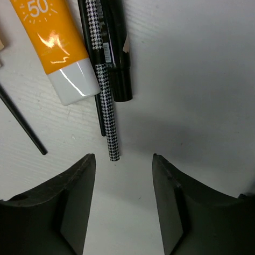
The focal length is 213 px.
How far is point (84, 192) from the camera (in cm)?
11.0
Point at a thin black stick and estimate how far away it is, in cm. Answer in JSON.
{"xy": [1, 97], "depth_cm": 17.6}
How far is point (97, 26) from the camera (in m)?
0.147
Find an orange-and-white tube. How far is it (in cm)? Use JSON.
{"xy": [57, 43], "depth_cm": 14.5}
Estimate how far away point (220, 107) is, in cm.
17.0
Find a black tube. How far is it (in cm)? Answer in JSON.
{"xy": [117, 59], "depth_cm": 14.7}
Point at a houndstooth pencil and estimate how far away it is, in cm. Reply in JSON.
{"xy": [106, 108], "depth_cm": 16.8}
